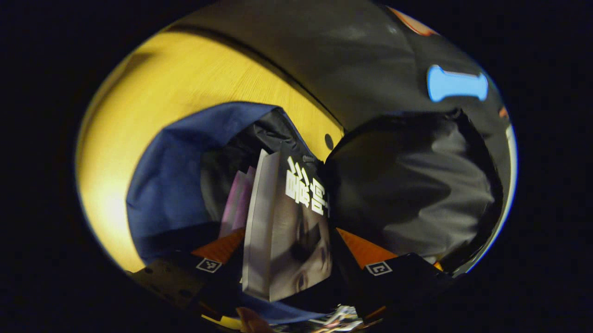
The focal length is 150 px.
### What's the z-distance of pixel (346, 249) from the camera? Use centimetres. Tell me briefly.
Measured from the camera, pixel (346, 249) is 9.8 cm away.

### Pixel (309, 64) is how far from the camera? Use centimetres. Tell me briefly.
Looking through the camera, pixel (309, 64) is about 22.5 cm away.

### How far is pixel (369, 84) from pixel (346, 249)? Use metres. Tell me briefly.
distance from pixel (369, 84) to pixel (346, 249) is roughly 0.344 m

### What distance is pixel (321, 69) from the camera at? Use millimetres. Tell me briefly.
The camera is separated from pixel (321, 69) by 234 mm.

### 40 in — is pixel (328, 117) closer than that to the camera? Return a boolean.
true

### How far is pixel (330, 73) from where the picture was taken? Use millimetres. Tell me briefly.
Seen from the camera, pixel (330, 73) lies at a depth of 243 mm.

